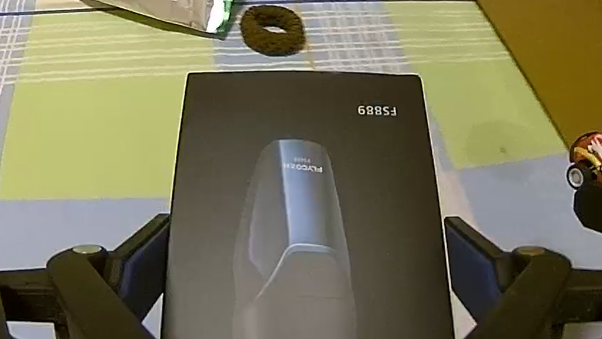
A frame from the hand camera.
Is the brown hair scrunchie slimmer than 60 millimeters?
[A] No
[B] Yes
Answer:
B
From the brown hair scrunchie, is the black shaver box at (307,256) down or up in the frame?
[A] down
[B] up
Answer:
A
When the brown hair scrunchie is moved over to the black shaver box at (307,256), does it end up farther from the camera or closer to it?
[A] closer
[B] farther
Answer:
A
